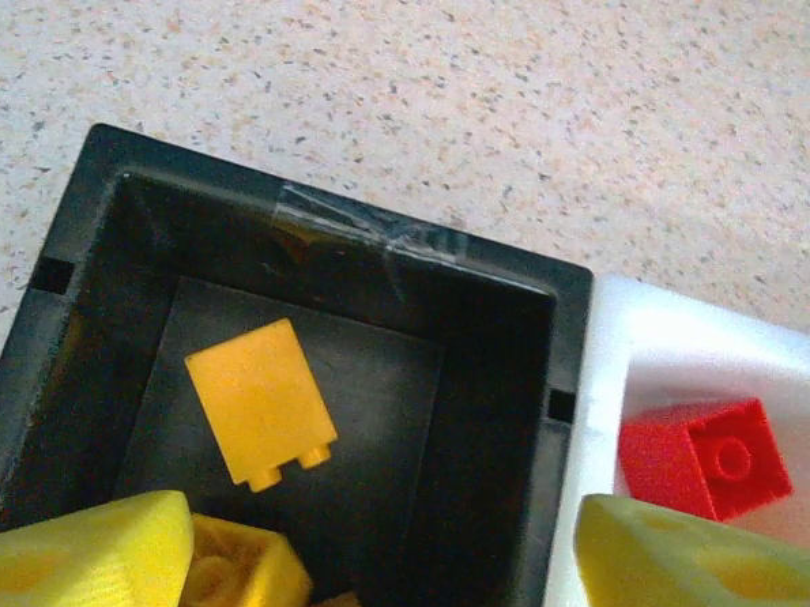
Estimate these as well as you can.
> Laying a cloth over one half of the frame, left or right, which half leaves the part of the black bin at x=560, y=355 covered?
right
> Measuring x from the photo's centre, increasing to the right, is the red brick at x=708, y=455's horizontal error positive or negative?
positive
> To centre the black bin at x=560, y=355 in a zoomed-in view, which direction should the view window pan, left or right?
right
